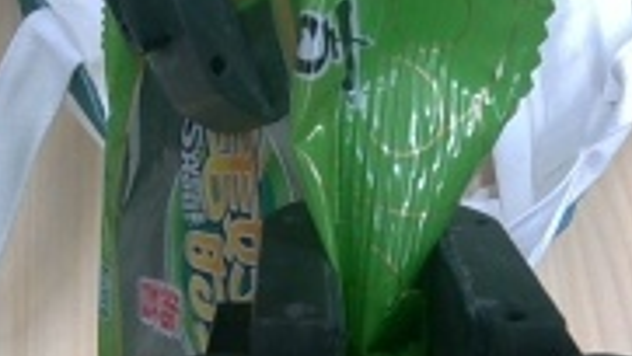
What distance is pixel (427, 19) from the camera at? Around 0.073 meters
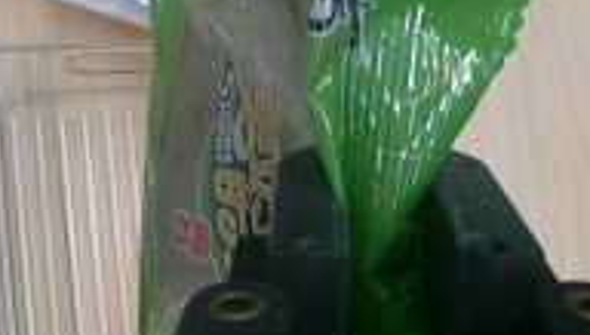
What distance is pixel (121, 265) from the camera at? Around 0.319 meters
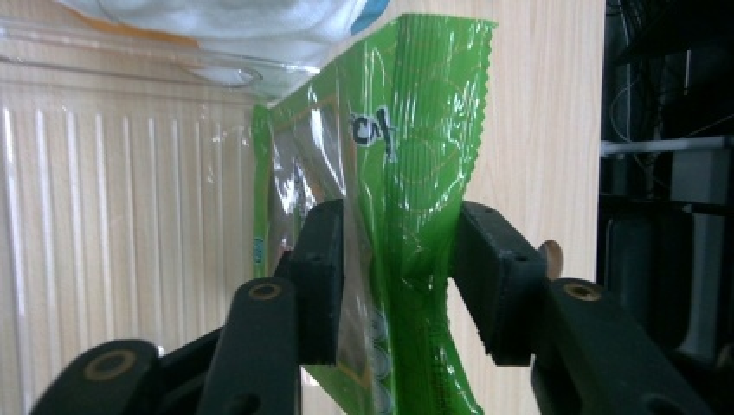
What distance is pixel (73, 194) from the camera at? Around 0.168 meters
